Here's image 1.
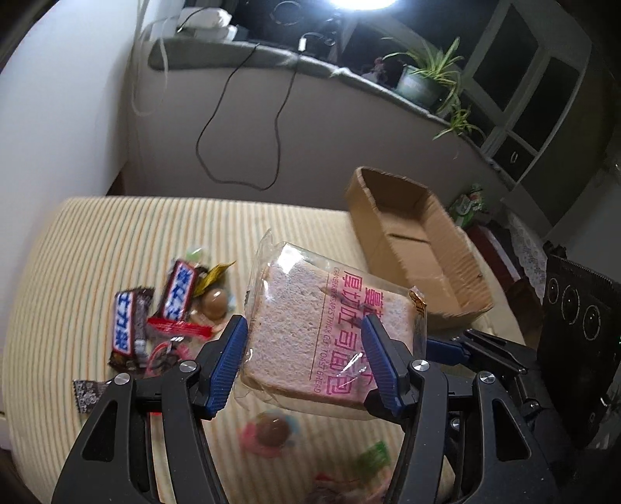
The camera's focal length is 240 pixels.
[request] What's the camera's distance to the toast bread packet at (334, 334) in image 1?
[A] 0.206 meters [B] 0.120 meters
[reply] [B]
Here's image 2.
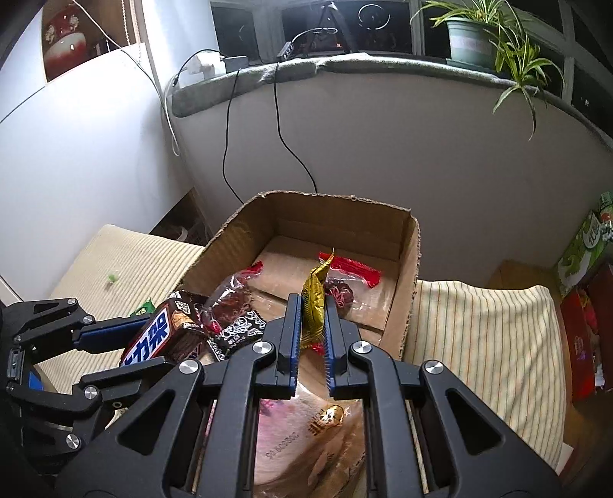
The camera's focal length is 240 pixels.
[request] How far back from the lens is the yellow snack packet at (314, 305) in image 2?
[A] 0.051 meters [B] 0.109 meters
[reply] [B]
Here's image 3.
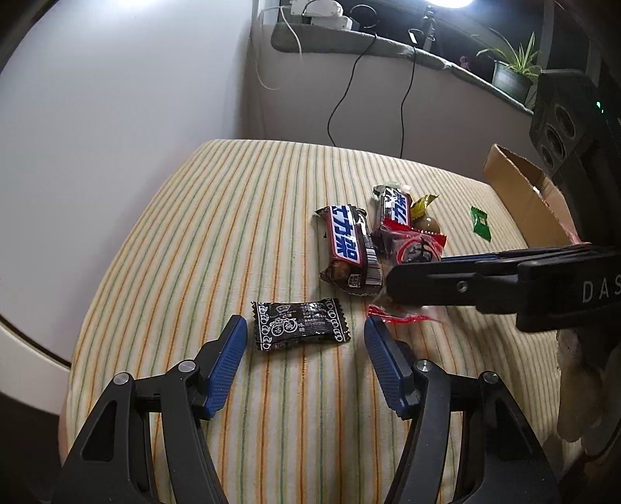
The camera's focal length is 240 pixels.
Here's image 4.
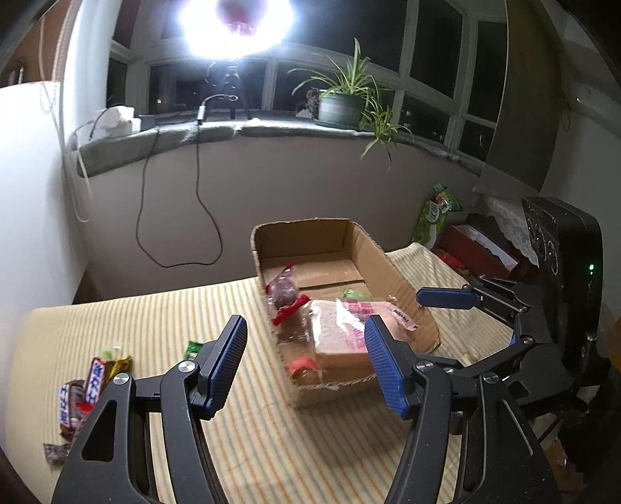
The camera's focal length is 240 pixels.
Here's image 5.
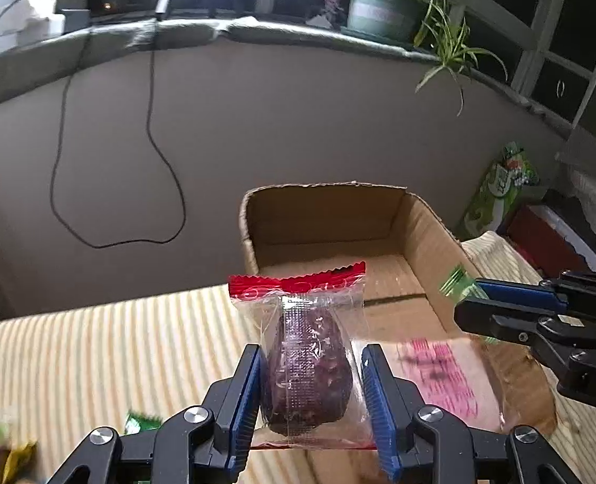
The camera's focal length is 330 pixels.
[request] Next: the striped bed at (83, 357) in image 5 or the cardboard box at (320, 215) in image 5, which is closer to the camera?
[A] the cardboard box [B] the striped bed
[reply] [B]
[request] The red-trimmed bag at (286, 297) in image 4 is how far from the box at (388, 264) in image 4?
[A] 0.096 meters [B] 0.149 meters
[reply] [B]
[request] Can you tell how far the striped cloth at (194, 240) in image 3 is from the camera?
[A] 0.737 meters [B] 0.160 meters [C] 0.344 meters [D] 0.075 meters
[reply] [B]
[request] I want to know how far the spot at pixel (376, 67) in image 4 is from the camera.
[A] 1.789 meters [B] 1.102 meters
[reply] [B]
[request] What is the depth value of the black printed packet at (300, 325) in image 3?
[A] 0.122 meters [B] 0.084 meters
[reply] [A]
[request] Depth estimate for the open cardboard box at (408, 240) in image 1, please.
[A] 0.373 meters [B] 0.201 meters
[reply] [A]
